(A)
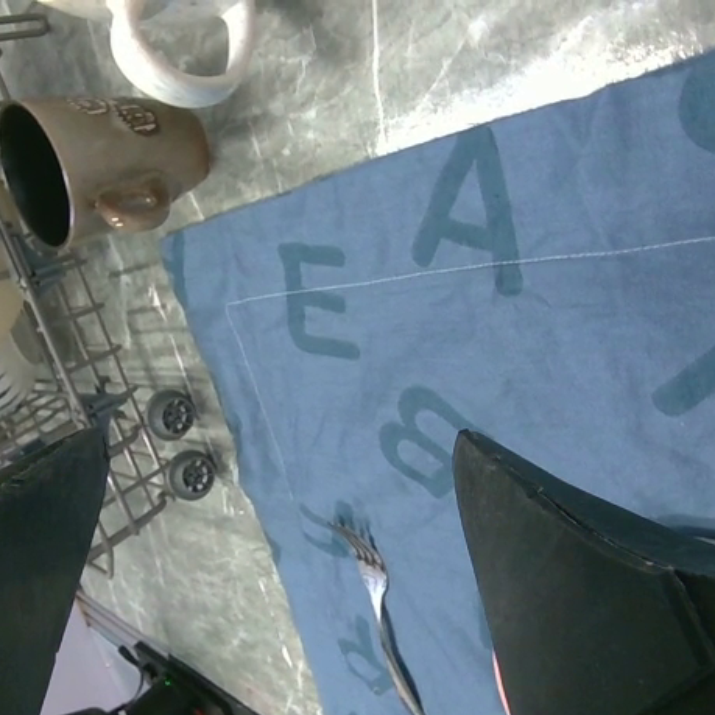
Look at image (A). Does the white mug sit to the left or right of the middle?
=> left
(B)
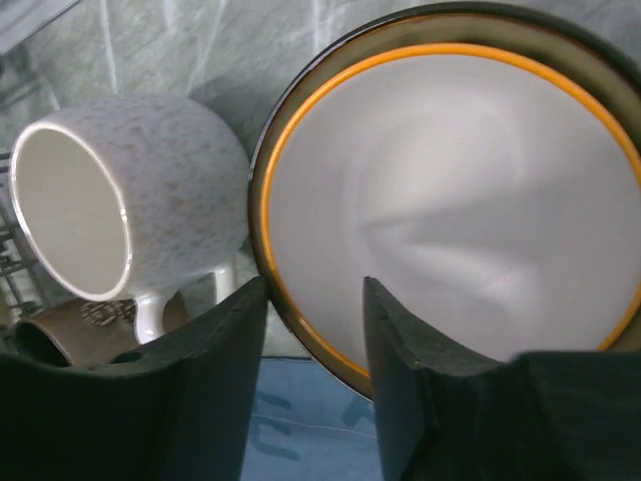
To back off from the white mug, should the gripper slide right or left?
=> right
